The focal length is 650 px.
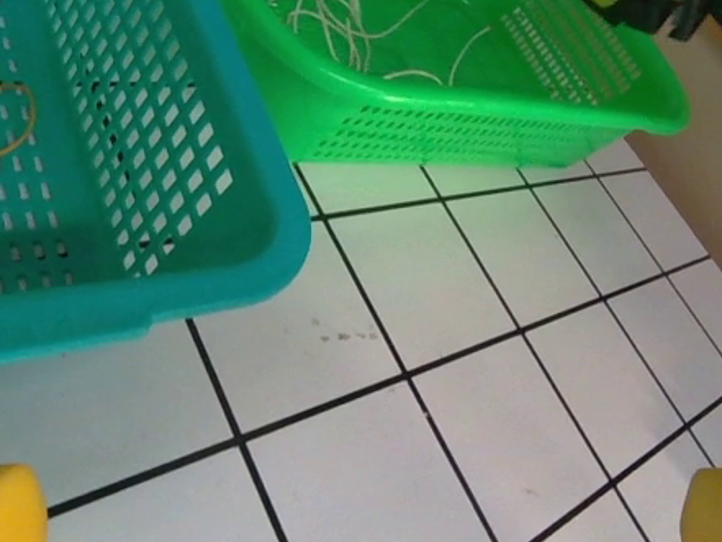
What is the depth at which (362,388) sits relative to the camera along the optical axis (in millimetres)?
318

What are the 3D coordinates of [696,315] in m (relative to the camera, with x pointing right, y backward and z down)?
(0.268, -0.518, 0.035)

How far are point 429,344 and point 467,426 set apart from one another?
0.156ft

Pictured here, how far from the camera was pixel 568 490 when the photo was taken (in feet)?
1.150

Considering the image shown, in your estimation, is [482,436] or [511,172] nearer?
[482,436]

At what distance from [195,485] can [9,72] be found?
0.212 m

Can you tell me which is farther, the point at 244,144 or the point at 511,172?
the point at 511,172

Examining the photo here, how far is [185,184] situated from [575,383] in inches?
10.76

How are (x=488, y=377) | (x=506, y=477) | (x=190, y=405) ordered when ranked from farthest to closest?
(x=488, y=377), (x=506, y=477), (x=190, y=405)

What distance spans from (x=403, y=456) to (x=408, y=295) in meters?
0.094

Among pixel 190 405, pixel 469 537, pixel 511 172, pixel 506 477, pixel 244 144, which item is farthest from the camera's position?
pixel 511 172

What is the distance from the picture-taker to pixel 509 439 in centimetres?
34.9

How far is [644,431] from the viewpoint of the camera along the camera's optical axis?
0.409 meters

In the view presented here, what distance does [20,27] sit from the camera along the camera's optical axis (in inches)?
12.46

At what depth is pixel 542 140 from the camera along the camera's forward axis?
432mm

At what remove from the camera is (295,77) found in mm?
296

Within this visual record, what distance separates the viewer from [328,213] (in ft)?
1.211

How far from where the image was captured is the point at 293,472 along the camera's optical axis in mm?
277

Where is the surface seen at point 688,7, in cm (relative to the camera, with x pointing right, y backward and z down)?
(16.1, -31.6, -12.9)

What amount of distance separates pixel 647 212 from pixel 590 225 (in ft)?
0.318

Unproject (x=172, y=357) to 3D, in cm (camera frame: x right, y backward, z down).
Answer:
(-8.1, -27.6, 3.7)

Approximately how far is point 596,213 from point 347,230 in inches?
9.92

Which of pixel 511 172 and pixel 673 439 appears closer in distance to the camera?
pixel 673 439
